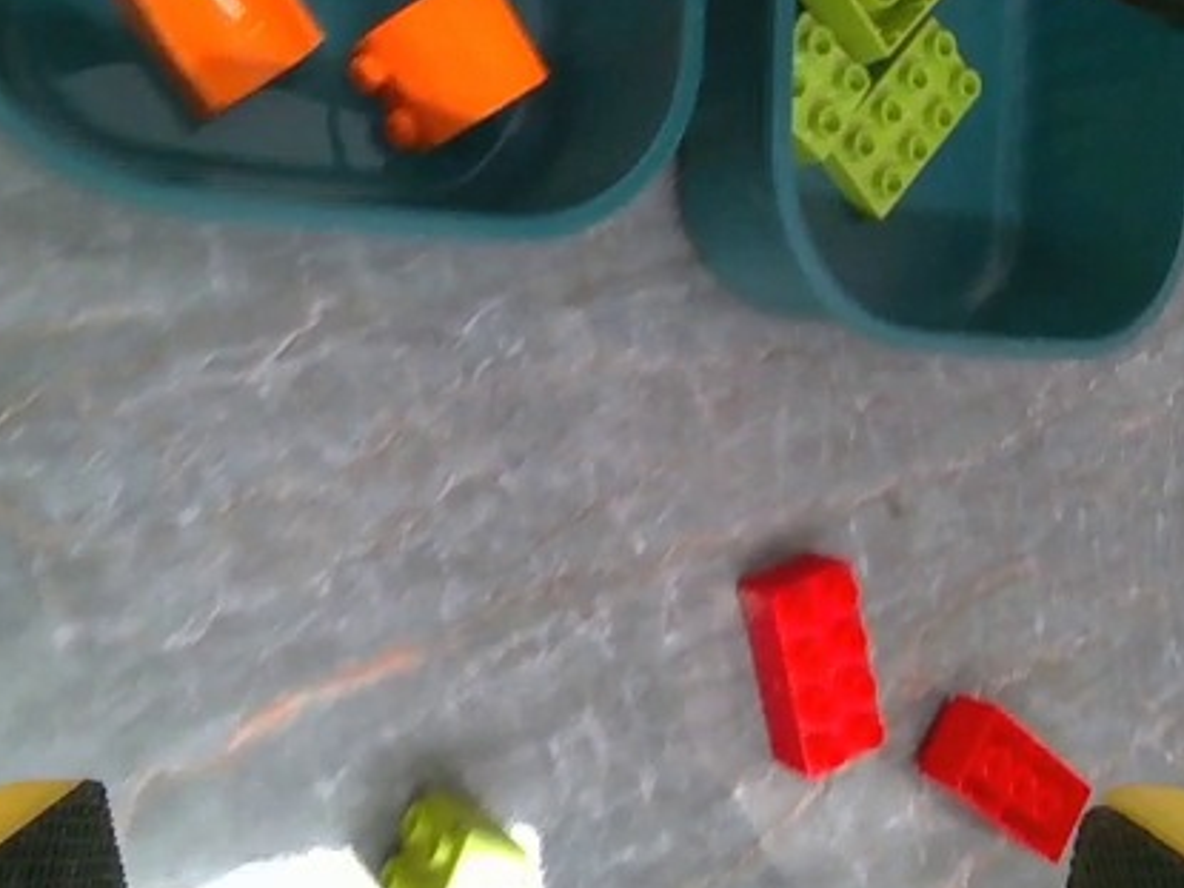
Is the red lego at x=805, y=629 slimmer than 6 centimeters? yes
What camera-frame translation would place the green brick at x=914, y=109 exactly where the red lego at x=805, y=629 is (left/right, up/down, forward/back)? left 4 centimeters, down 16 centimeters, back 2 centimeters
